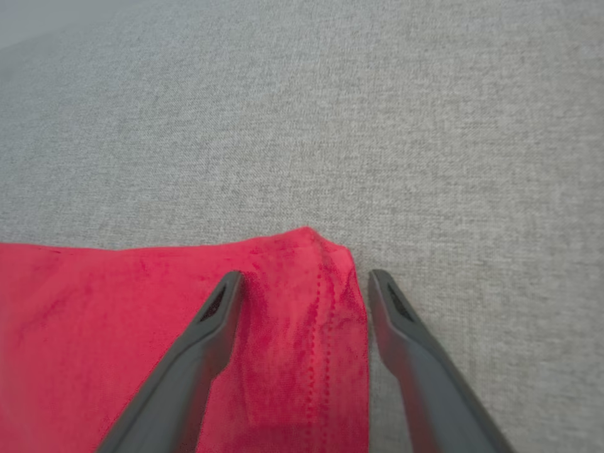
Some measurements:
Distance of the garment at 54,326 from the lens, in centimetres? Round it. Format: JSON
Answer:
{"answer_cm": 12}
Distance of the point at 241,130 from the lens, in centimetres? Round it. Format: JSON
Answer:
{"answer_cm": 15}
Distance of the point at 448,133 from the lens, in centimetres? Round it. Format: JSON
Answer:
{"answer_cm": 12}
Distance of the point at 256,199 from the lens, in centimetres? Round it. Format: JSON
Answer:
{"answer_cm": 13}
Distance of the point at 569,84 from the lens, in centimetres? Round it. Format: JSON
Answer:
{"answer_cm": 11}
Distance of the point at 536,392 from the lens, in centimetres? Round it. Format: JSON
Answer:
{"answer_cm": 8}
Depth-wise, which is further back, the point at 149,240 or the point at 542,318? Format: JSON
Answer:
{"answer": "point at 149,240"}
